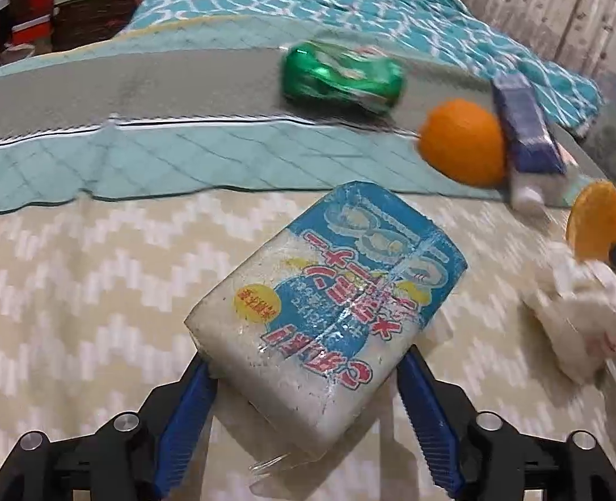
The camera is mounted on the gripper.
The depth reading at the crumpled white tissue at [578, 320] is 13.7 cm.
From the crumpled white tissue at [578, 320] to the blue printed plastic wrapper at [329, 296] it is 14.2 cm.
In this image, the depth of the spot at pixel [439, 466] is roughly 6.9 cm.
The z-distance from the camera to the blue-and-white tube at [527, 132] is 24.0 cm.
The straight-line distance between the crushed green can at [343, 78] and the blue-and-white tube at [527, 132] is 16.2 cm.
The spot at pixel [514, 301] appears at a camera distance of 18.6 cm.
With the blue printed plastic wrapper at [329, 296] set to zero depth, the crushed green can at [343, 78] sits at 16.3 cm.
